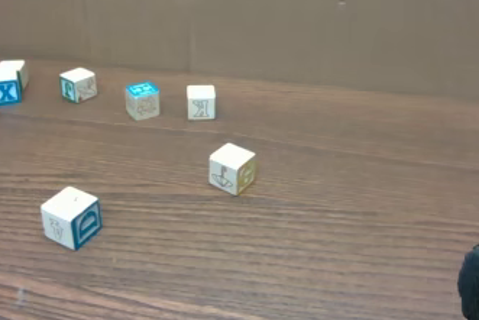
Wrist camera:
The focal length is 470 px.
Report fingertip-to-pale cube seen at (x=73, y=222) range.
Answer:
around 27.1 cm
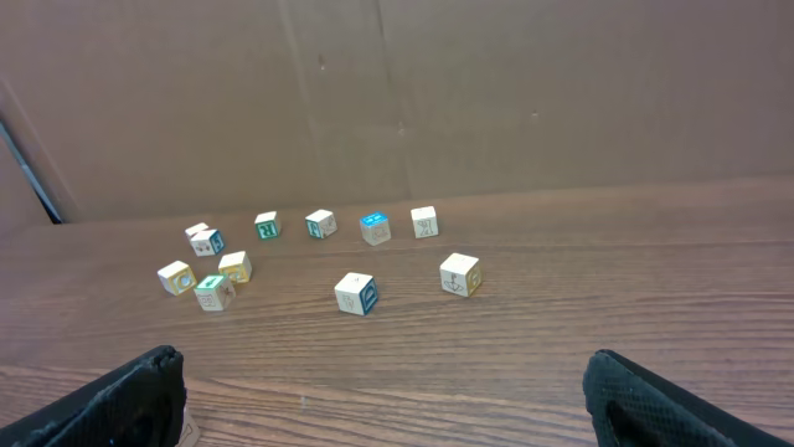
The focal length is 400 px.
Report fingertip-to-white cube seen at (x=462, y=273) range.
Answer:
around 30.8 cm
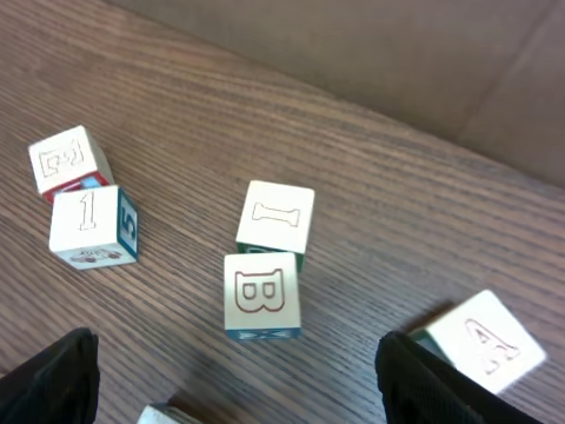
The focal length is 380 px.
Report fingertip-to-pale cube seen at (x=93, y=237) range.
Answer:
around 10.2 cm
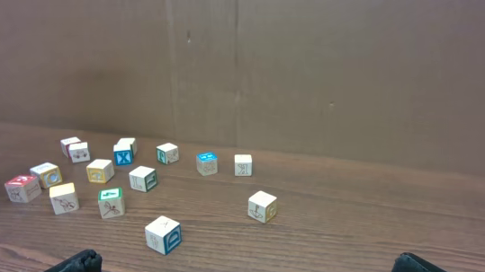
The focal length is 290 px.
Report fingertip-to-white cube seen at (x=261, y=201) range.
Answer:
around 31.2 cm
